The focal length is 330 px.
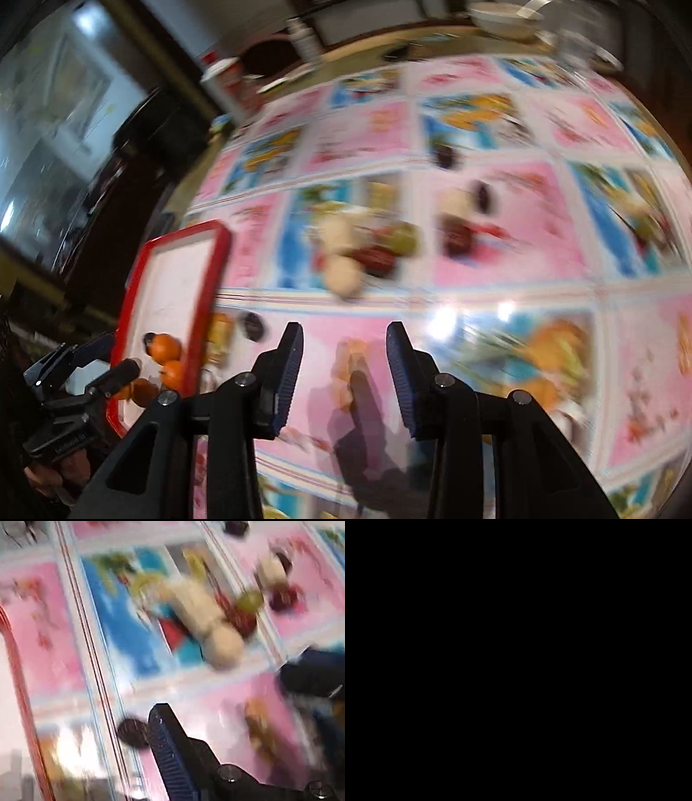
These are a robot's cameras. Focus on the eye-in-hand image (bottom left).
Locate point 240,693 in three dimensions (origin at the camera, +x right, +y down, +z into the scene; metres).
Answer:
(0.054, 0.025, 0.251)

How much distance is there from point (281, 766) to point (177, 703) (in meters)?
0.097

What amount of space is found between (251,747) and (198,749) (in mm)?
151

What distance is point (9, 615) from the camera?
0.232m

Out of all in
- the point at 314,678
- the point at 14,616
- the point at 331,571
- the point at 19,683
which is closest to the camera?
the point at 314,678

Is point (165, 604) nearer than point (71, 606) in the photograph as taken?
No

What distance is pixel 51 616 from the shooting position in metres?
0.241

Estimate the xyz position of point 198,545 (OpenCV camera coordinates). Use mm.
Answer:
(29, -111, 308)

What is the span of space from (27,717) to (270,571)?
0.773 ft

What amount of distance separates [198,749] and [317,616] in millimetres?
257

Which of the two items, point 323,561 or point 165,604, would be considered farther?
point 323,561

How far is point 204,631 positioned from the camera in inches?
9.62

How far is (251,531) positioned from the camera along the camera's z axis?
338 millimetres

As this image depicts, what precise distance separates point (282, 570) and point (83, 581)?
0.184 meters

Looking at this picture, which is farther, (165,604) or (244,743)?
(165,604)

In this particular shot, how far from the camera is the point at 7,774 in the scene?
18.3cm

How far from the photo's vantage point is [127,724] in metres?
0.207

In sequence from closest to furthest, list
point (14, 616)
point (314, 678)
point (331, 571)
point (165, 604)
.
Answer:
point (314, 678), point (14, 616), point (165, 604), point (331, 571)

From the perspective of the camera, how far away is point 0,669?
211mm

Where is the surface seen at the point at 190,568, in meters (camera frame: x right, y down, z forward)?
(0.019, -0.083, 0.293)

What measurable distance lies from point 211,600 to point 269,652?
0.070m

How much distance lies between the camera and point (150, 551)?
0.292 metres

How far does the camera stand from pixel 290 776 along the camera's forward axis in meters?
0.232
